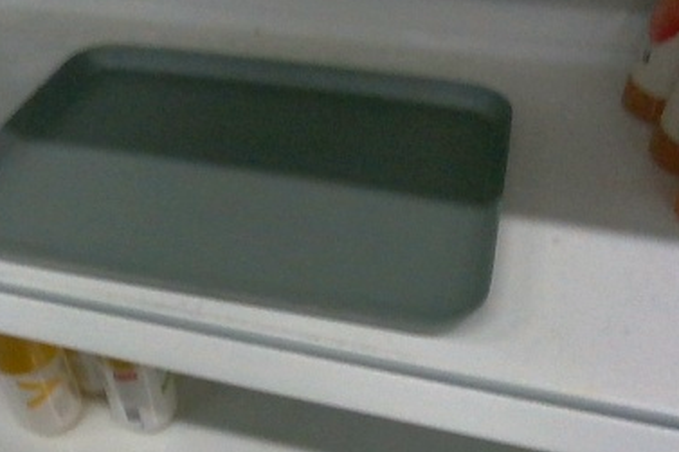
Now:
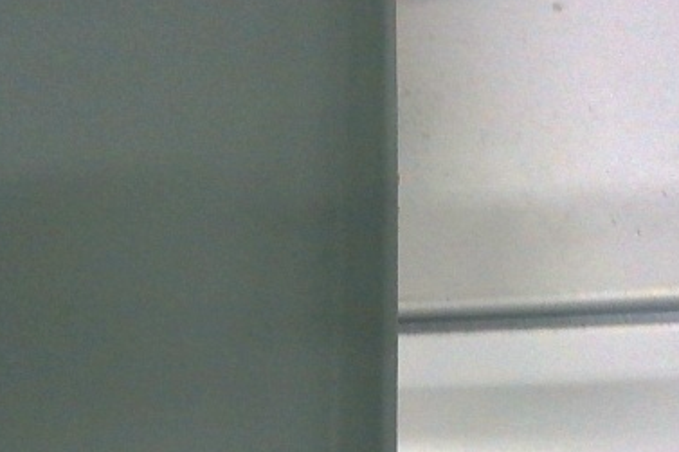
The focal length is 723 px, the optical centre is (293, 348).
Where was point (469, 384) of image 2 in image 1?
[438, 413]
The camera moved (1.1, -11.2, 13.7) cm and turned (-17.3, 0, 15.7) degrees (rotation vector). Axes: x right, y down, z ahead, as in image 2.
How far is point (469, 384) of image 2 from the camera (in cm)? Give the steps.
In image 1: (438, 413)
Lens distortion: small
Without the rotation = (438, 413) rotated by (17.3, 0, -15.7) degrees = (424, 151)
Shift in y = 151 - 384 = -233 px
Pixels from centre = 151 - 348 = -197 px
Depth = (focal length × move down - pixels from centre × move ahead) / shift = (723 × (-11.2) - (-197) × 13.7) / (-233) = (-8097.6 - (-2698.9)) / (-233) = -5398.7 / (-233) = 23.2 cm
